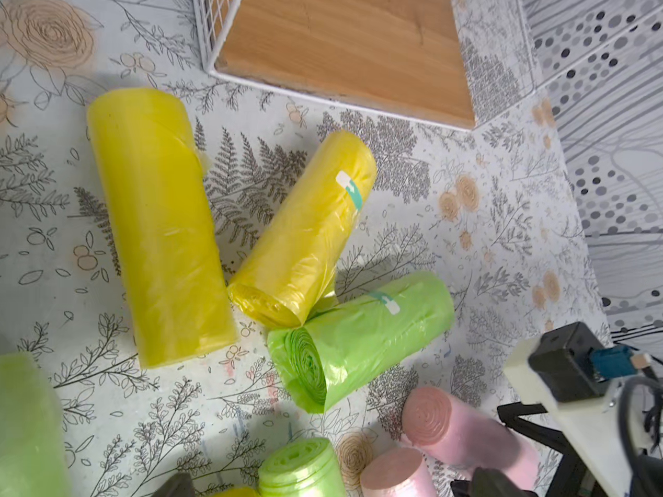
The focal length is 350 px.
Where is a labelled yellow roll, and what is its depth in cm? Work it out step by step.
Location: (137, 120)
Endpoints: (132, 88), (191, 357)
Span in the image = √((191 - 132)² + (357 - 88)²) = 275 px
True span ≈ 13.0 cm
Depth = focal length × true span / span in the image = 350 × 13.0 / 275 = 16.5 cm
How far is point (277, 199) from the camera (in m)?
0.26
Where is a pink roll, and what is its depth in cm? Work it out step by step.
Location: (451, 430)
Endpoints: (455, 469), (486, 414)
Span in the image = √((486 - 455)² + (469 - 414)²) = 63 px
True span ≈ 4.7 cm
Depth = focal length × true span / span in the image = 350 × 4.7 / 63 = 26.1 cm
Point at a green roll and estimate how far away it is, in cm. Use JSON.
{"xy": [329, 356], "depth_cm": 20.7}
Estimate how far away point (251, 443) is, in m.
0.23
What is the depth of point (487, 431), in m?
0.28
